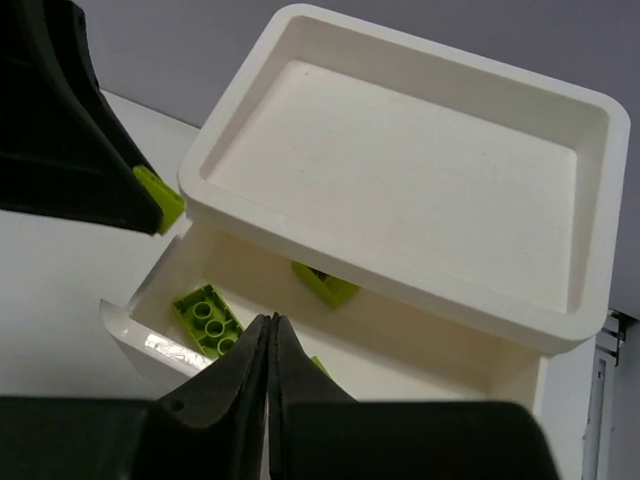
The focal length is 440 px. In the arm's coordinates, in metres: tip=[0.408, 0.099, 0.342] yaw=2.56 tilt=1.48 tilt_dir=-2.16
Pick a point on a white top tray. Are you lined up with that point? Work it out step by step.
White top tray: at (443, 177)
Spot straight below the gripper: (263, 408)
Gap right in the image ≈ 0.120 m
Gap up in the image ≈ 0.161 m
Image right, in the arm's axes = (cos(yaw), sin(yaw)) = (cos(2.56), sin(2.56)) = (-0.836, 0.549)
Image up, in the arm's axes = (-sin(yaw), cos(yaw)) = (-0.549, -0.836)
Move = gap right · image right + gap up · image up = 0.120 · (-0.836, 0.549) + 0.161 · (-0.549, -0.836) = (-0.189, -0.069) m
New position = tip + move = (0.408, 0.099) + (-0.189, -0.069) = (0.219, 0.030) m
Distance to move = √((-0.189)² + (-0.069)²) = 0.201 m
Lined up (within 0.02 m)? 0.201 ≥ 0.02, so no
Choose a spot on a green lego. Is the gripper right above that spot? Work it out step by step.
Green lego: at (205, 314)
Spot straight below the gripper: (263, 408)
Gap right in the image ≈ -0.042 m
Gap up in the image ≈ 0.082 m
Image right, in the arm's axes = (cos(yaw), sin(yaw)) = (cos(2.56), sin(2.56)) = (-0.836, 0.549)
Image up, in the arm's axes = (-sin(yaw), cos(yaw)) = (-0.549, -0.836)
Move = gap right · image right + gap up · image up = -0.042 · (-0.836, 0.549) + 0.082 · (-0.549, -0.836) = (-0.010, -0.092) m
New position = tip + move = (0.408, 0.099) + (-0.010, -0.092) = (0.398, 0.007) m
Distance to move = √((-0.010)² + (-0.092)²) = 0.093 m
Lined up (within 0.02 m)? 0.093 ≥ 0.02, so no
